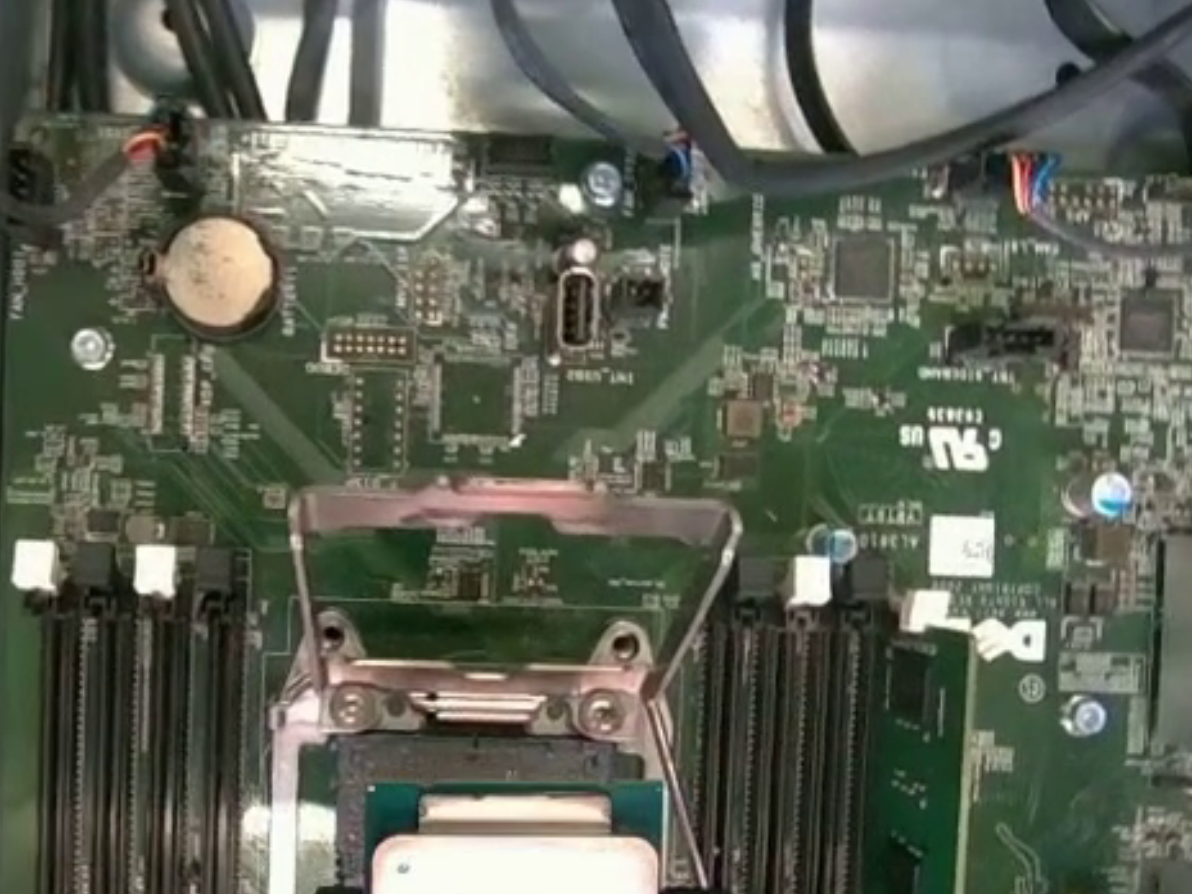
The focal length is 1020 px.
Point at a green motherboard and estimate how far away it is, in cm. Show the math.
Position in the image: (938, 402)
Edge pixels: (19, 578), (1159, 585)
Size in the image = √((1159 - 19)² + (585 - 578)²) = 1140 px
Physical size ≈ 21.8 cm
Depth = focal length × physical size / size in the image = 1020 × 21.8 / 1140 = 19.5 cm
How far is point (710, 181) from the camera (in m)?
0.197
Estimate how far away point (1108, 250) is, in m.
0.197
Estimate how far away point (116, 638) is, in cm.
19.0
